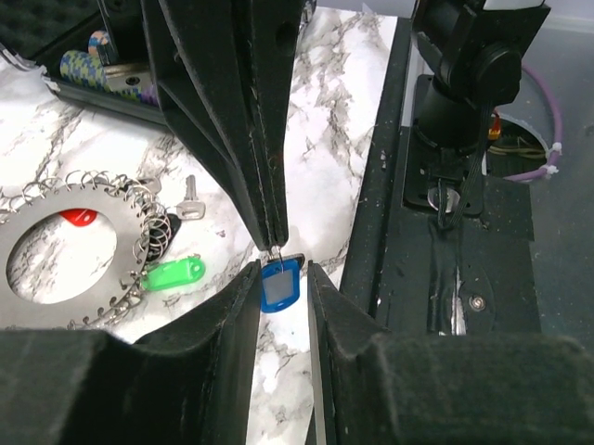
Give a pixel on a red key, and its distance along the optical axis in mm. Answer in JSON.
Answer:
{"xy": [79, 217], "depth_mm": 319}

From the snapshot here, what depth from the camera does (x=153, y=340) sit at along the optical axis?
7.2 centimetres

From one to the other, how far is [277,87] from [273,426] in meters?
0.208

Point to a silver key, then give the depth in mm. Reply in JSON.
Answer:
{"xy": [190, 199], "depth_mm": 332}

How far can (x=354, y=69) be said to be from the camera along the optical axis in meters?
0.448

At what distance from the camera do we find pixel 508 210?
32.6 cm

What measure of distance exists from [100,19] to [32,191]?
0.785 feet

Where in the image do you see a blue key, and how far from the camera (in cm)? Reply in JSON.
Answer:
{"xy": [280, 286], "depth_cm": 17.2}

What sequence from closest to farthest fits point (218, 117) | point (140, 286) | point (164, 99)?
1. point (218, 117)
2. point (164, 99)
3. point (140, 286)

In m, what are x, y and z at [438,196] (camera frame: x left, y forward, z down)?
(-0.125, 0.326, -0.028)

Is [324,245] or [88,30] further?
[88,30]

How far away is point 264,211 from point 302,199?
7.61 inches

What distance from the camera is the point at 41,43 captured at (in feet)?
1.286

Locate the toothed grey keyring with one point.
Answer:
[111,236]

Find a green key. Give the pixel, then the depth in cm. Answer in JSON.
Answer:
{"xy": [174, 274], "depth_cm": 28.6}

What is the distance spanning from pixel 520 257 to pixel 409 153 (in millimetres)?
138

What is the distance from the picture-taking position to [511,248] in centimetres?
30.4

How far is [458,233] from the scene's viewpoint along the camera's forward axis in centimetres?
31.3

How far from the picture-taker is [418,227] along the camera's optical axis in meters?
0.320

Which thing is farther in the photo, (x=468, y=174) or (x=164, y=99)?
(x=468, y=174)

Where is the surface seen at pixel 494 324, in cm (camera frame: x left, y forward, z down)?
(-14.5, 26.9, 7.2)

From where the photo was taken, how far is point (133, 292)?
278 mm
